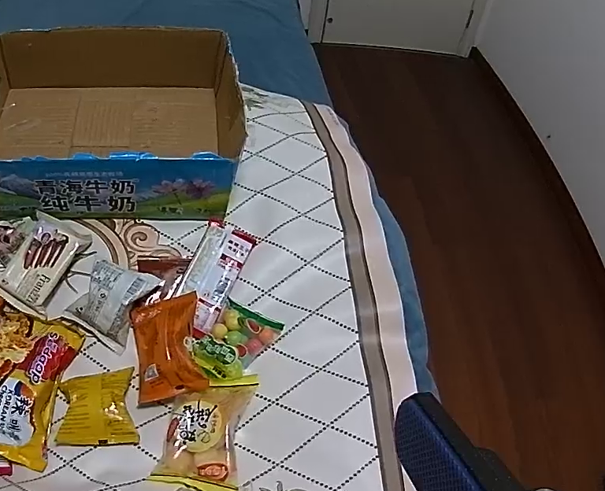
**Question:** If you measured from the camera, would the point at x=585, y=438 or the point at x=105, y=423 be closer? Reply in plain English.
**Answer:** Of the point at x=585, y=438 and the point at x=105, y=423, nearest the camera position is the point at x=105, y=423.

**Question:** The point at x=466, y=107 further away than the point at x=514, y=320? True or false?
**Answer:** true

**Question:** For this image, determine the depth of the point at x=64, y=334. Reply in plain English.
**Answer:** In camera coordinates, the point at x=64, y=334 has a depth of 0.47 m.

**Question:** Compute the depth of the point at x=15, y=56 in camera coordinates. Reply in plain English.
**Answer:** The point at x=15, y=56 appears at a camera distance of 0.56 m.

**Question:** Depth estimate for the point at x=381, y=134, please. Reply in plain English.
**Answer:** The camera sees the point at x=381, y=134 at a depth of 1.79 m.

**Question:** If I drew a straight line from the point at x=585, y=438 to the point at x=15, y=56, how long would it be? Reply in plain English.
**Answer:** The direct distance between the point at x=585, y=438 and the point at x=15, y=56 works out to 1.73 m.

